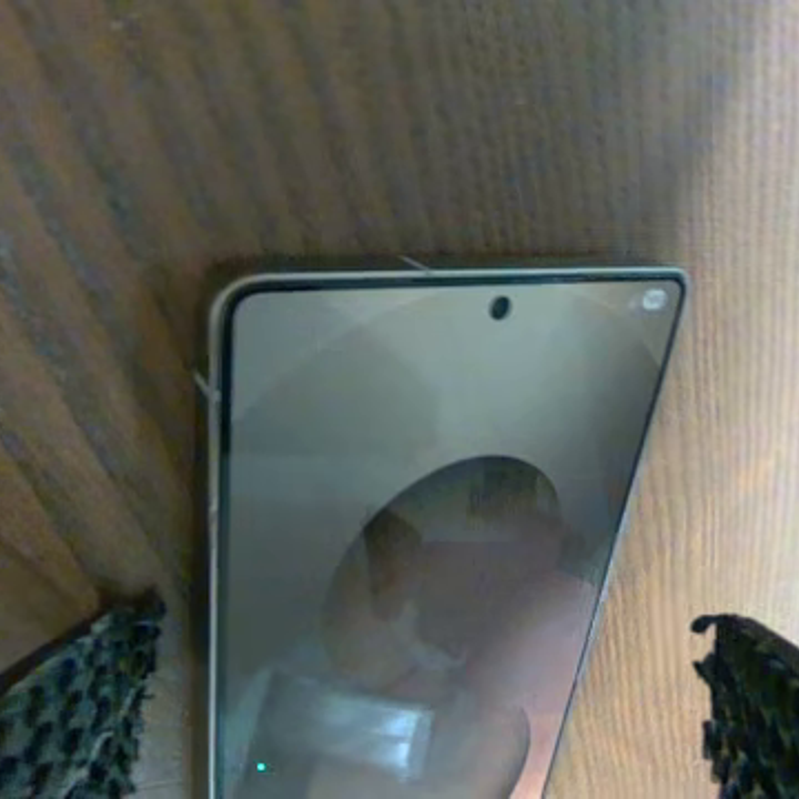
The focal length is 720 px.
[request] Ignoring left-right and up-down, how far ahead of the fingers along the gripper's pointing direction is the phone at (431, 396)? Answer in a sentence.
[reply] The axial distance from the jaws to the phone at (431, 396) is 2.9 cm.
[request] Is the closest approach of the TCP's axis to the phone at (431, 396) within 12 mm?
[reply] No.
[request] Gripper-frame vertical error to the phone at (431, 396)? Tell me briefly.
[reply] The gripper should go 2.4 cm up.
